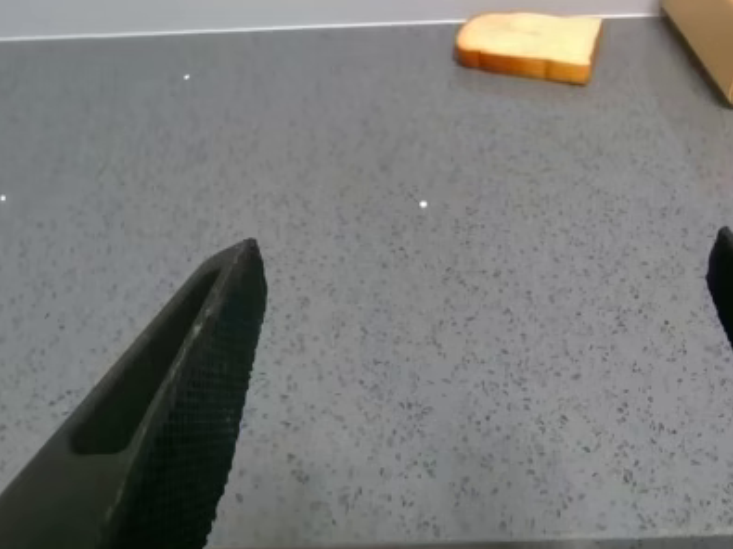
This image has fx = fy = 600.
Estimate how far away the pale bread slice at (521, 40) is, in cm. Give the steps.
Real size ~ 12.9 cm
Edges: (459, 32), (592, 51)
Size in the image = sqrt((592 - 459)**2 + (51 - 32)**2) = 134 px
Distance = focal length * real size / size in the image = 600 * 12.9 / 134 = 57.8 cm
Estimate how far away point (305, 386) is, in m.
0.316
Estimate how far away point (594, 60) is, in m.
0.568
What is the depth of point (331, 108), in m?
0.526
